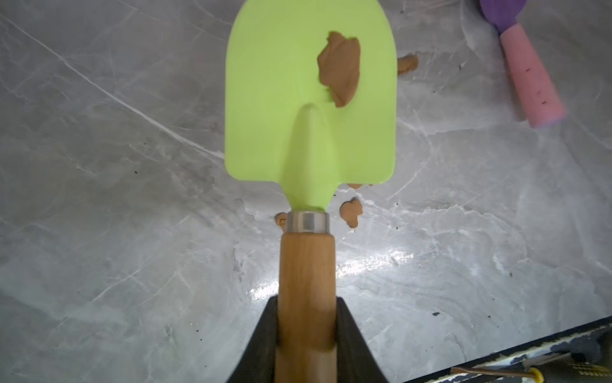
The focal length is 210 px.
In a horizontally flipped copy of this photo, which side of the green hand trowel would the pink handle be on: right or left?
left
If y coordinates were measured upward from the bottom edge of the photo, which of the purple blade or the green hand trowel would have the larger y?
the purple blade
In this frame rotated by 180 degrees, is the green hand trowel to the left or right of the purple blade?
right
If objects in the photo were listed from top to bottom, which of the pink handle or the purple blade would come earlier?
the purple blade
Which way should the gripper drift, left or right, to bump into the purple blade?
right
